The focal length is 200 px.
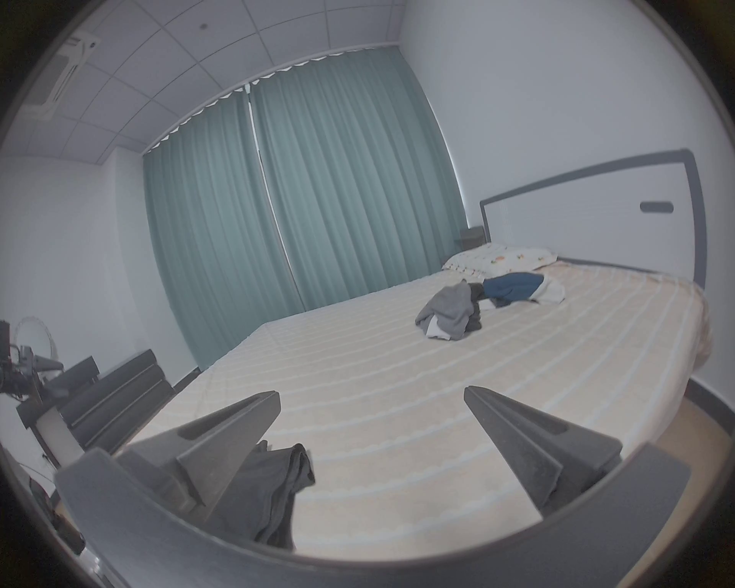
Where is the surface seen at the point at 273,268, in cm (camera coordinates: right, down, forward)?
(-85.2, -23.2, 169.3)

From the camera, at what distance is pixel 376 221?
1666 mm

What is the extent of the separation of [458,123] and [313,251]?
1.65 metres

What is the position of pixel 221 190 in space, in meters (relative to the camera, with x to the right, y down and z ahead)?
(-1.398, -0.992, 1.497)

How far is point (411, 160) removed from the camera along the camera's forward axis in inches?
61.18

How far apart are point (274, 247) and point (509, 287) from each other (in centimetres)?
173.6

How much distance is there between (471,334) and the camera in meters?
0.55

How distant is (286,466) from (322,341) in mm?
583

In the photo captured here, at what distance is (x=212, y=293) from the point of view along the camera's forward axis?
169.1 cm

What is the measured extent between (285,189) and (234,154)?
70.3cm

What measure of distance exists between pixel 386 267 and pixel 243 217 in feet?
4.58

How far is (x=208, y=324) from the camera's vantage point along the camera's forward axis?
1.76 m

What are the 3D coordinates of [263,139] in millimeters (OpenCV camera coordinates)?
(-970, -1442, 1426)

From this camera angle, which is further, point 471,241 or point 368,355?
point 471,241

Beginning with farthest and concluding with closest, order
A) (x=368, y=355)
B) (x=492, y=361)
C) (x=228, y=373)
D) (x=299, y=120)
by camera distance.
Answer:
1. (x=299, y=120)
2. (x=228, y=373)
3. (x=368, y=355)
4. (x=492, y=361)

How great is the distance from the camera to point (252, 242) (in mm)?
1626

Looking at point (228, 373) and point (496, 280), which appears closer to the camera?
point (496, 280)

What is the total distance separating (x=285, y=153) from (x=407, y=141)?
1115 millimetres

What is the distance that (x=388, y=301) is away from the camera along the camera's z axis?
115.8 cm

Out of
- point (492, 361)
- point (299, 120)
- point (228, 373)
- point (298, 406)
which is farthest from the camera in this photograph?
point (299, 120)

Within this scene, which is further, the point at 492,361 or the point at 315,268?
the point at 315,268

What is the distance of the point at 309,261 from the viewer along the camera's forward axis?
5.595ft

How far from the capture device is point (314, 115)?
1412mm
